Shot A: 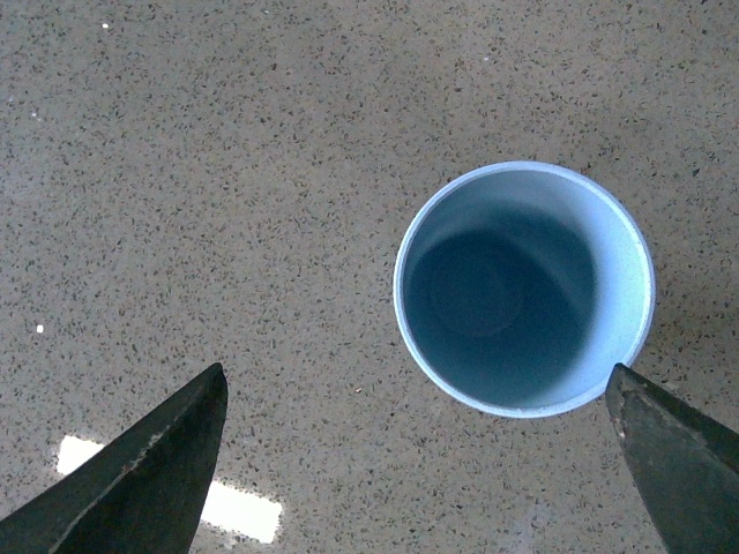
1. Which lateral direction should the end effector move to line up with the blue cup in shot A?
right
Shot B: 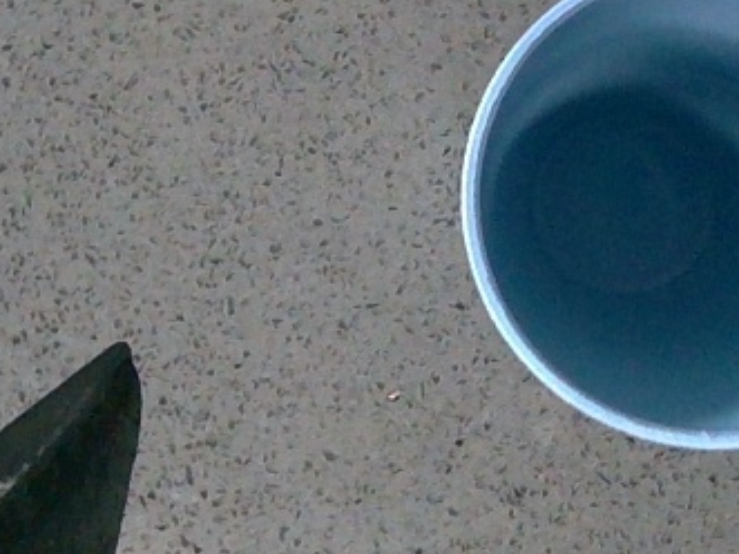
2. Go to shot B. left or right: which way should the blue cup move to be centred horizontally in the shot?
left
